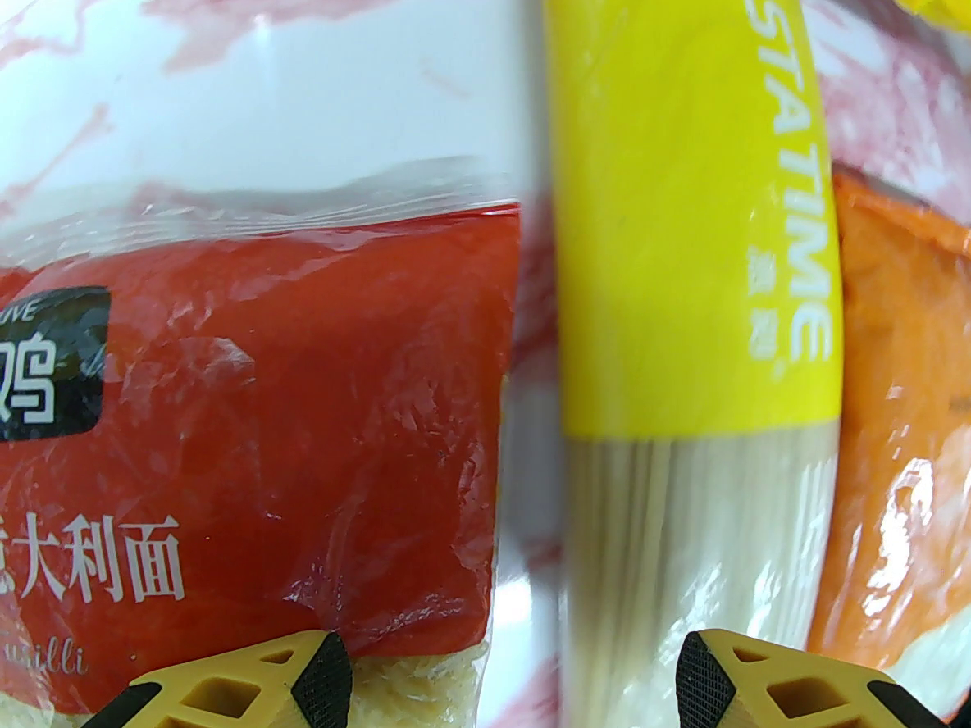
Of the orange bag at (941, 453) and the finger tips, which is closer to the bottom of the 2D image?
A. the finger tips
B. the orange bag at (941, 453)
A
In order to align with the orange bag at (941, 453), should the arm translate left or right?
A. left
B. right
B
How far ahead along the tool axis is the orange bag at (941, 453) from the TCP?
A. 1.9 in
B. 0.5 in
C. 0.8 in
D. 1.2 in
D
